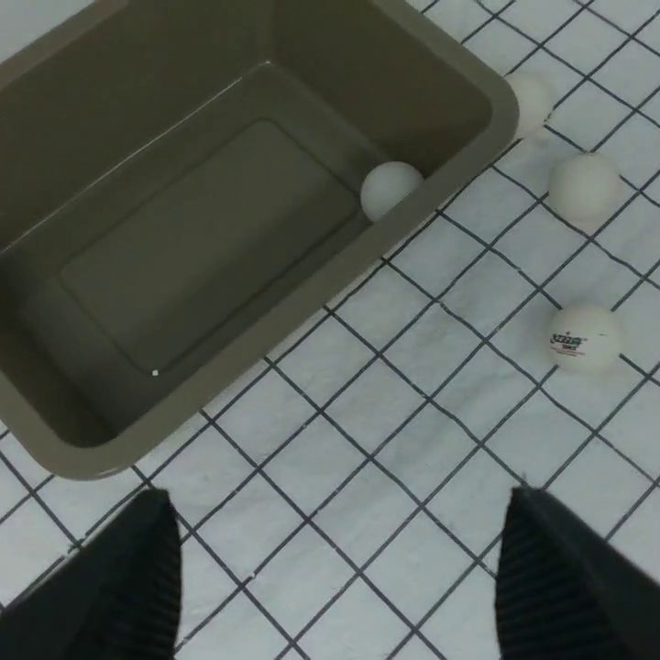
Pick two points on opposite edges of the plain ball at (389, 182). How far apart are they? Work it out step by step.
Actual span ≈ 3.8 cm
Opposite edges: (362, 206), (410, 165)
Span in the image = sqrt((410 - 362)^2 + (206 - 165)^2) = 63 px
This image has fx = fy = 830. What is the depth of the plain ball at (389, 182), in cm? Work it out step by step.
Distance = focal length * actual span / span in the image = 830 * 3.8 / 63 = 50.1 cm
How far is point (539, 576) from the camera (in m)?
0.099
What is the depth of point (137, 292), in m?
0.505
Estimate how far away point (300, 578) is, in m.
0.432
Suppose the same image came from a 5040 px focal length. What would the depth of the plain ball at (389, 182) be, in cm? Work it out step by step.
Distance = focal length * actual span / span in the image = 5040 * 3.8 / 63 = 304.0 cm
